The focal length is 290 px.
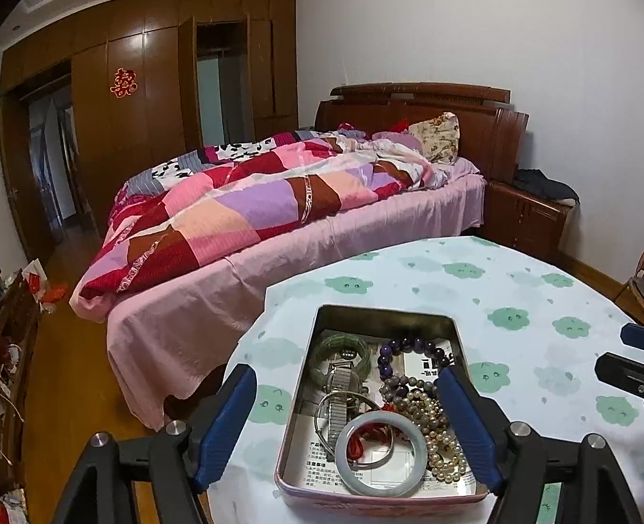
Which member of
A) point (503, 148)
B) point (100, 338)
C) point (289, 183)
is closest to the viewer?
point (289, 183)

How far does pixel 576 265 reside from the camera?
1383 mm

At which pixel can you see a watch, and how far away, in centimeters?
(341,382), 23.5 centimeters

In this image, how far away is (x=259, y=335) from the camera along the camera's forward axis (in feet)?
1.116

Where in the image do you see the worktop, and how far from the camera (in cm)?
(510,296), 36.5 cm

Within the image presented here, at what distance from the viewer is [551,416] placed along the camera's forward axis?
0.196 meters

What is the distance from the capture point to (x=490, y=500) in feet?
0.473

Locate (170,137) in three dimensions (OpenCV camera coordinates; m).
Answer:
(-1.608, -1.342, 2.599)

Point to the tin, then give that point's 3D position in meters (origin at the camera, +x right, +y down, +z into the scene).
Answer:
[377, 503], at (0.031, 0.146, 0.132)

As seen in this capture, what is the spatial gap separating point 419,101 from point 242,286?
6.192 ft

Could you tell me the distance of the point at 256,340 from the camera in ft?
1.095

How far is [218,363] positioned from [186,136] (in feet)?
8.990

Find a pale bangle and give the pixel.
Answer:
[380, 453]

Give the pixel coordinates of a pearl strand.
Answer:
(434,420)

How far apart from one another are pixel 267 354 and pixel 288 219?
0.680 meters

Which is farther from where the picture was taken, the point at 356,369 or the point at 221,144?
the point at 221,144

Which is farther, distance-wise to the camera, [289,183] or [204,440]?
[289,183]

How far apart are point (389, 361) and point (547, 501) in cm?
22.1

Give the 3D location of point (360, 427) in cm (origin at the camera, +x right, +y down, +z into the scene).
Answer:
(2.9, 13.0, 20.2)

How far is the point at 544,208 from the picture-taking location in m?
1.212

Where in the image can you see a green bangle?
(341,344)

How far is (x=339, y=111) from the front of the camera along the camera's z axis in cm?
251.0

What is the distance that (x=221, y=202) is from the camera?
2.892 ft
